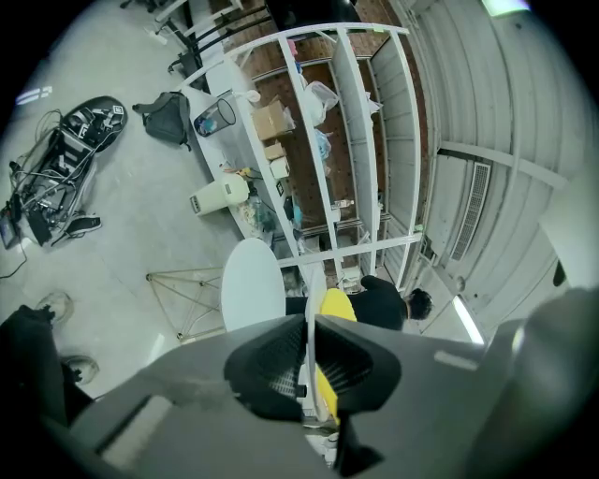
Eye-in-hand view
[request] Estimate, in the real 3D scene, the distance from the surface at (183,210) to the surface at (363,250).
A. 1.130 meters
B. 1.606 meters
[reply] B. 1.606 meters
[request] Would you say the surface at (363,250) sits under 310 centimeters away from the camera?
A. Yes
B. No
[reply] A. Yes
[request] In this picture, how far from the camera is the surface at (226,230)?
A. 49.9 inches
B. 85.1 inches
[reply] A. 49.9 inches
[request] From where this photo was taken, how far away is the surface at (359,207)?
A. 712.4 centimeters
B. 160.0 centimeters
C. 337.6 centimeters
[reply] B. 160.0 centimeters
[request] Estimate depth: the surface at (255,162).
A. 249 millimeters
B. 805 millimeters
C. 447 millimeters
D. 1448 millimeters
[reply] D. 1448 millimeters
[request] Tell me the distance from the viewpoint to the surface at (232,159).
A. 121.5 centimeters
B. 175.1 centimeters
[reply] A. 121.5 centimeters
